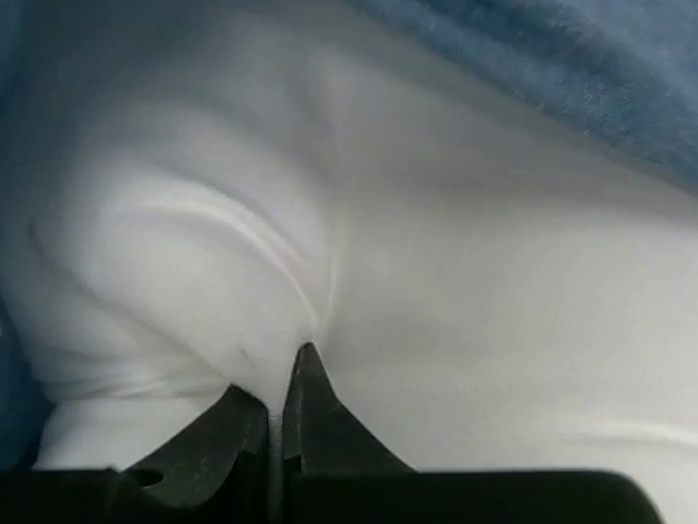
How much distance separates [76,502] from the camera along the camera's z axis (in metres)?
0.031

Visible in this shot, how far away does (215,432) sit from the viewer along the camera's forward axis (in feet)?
0.303

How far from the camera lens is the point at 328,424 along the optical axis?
3.65 inches

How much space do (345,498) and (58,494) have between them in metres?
0.015

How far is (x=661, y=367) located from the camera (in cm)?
18.6

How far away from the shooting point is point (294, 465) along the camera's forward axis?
0.261ft

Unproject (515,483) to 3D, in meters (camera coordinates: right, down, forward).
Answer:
(0.009, 0.012, 0.033)

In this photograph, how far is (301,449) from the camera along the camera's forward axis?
82mm

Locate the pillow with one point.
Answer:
(466,306)

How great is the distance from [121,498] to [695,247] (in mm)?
193

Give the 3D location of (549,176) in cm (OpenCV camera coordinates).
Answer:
(5.9, -2.5, 18.5)

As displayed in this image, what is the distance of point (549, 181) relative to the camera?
0.185 metres

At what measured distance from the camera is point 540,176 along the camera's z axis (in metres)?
0.185

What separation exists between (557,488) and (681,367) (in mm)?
177
